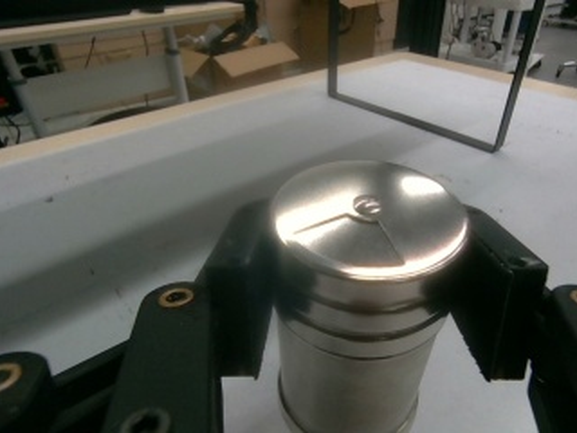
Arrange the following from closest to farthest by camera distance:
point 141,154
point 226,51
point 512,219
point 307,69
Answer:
point 512,219 < point 141,154 < point 226,51 < point 307,69

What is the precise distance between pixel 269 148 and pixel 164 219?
4.76 inches

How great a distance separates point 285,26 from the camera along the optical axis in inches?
105.57

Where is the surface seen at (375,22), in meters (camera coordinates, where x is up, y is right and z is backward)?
(1.338, 0.605, -2.657)

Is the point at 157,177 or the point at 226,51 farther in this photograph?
the point at 226,51

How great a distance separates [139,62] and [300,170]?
1574 millimetres

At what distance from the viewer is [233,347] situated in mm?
74

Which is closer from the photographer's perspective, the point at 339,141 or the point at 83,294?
the point at 83,294

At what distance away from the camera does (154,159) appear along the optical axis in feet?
1.113

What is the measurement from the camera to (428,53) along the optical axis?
1.356 meters

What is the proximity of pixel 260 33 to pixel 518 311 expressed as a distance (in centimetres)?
266.7

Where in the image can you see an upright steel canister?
[363, 271]

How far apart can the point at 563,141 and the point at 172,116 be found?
38.4 centimetres

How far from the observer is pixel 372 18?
103.19 inches

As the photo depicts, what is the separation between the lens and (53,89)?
58.87 inches

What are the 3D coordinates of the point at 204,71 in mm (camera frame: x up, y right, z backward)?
(798, -457, -2189)

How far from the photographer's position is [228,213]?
269mm

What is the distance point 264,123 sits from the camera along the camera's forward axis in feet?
1.301
